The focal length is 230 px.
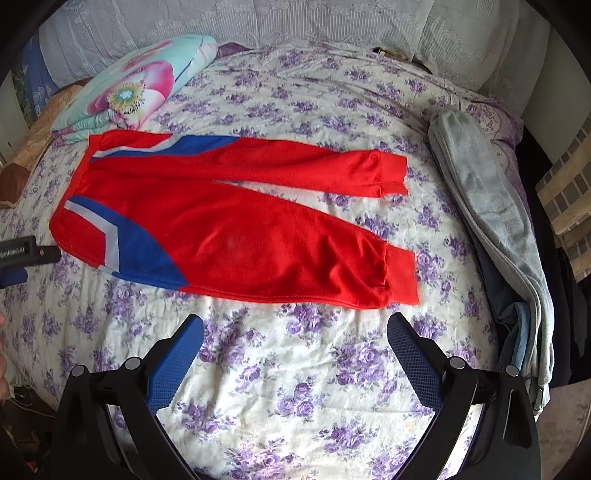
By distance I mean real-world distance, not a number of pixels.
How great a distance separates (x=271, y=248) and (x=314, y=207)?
0.288ft

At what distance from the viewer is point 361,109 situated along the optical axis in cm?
41.8

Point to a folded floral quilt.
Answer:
(129, 88)

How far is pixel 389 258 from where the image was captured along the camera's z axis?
0.922ft

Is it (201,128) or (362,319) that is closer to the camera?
(362,319)

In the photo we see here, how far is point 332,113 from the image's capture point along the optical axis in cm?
42.6

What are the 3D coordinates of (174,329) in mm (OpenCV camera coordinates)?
(-143, 92, 226)

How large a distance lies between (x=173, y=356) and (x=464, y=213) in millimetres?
433

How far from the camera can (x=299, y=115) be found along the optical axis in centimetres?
41.3

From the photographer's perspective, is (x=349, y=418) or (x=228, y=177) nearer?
(x=349, y=418)

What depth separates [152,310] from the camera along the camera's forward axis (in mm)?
232

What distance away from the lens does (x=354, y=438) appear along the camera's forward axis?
18.7cm

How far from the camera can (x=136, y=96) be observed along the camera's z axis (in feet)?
0.981

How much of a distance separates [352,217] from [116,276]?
345 millimetres

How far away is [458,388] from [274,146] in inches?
14.73

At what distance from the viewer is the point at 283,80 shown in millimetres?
434

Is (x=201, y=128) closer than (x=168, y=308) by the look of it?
No

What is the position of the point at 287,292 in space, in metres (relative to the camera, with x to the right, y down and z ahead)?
(-0.010, 0.047, 0.253)

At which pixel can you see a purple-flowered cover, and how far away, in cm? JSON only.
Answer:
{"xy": [295, 369], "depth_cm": 22.2}
